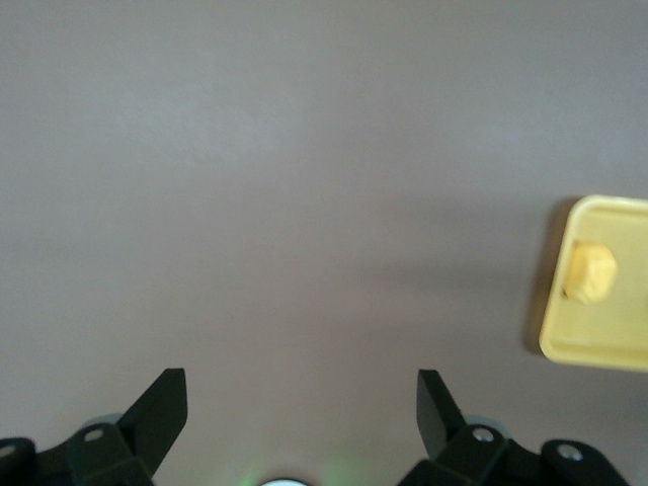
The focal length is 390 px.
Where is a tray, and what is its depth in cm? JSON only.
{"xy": [595, 350], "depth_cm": 62.9}
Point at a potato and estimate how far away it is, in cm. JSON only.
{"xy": [589, 273], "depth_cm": 58.4}
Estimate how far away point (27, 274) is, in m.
0.64
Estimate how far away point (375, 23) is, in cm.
54.6
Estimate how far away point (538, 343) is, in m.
0.64
